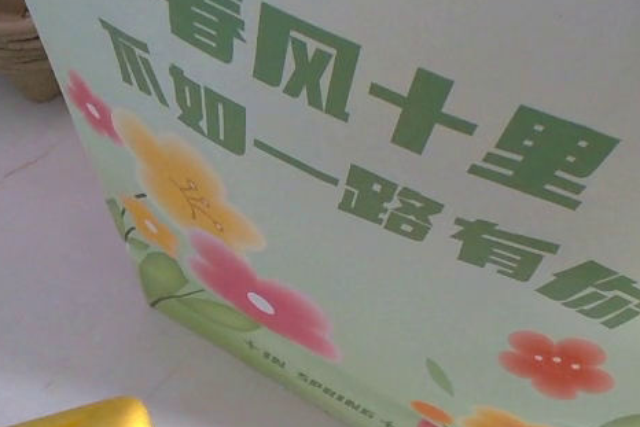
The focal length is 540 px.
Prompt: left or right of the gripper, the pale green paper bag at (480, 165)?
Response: Right

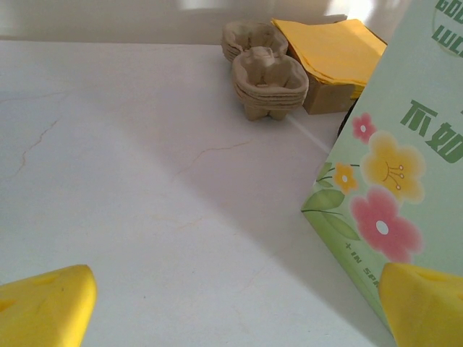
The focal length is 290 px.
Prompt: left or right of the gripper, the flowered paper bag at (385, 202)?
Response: Right

